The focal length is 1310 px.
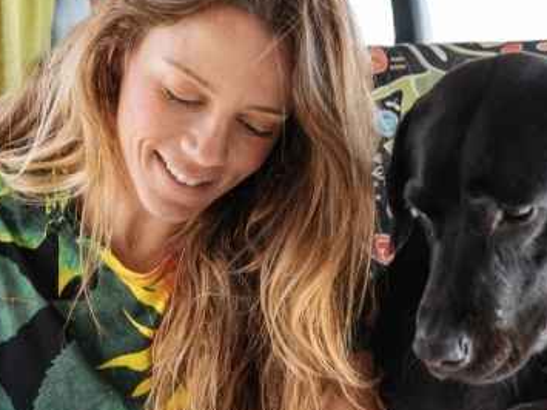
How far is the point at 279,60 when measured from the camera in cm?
148

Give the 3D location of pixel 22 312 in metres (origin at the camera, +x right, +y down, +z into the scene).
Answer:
(-0.30, 0.13, 1.55)

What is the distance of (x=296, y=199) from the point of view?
1.60 m

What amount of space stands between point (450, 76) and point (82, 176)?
0.47 meters

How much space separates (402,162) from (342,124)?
18cm

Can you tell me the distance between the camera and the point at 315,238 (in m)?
1.59

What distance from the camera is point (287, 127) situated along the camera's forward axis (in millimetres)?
1553

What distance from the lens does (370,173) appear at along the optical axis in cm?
160

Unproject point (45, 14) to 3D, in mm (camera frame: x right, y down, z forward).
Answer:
(-359, -300, 2062)

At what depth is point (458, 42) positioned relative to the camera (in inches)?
69.0

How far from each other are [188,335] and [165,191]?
0.18m

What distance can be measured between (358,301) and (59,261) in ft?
1.21

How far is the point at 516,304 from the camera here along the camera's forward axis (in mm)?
1554

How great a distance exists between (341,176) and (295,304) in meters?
0.16

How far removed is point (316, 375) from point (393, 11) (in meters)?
0.65

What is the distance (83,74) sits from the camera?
5.11 ft

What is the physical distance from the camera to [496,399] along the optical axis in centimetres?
161

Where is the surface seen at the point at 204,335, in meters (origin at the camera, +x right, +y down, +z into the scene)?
(-0.08, 0.16, 1.57)
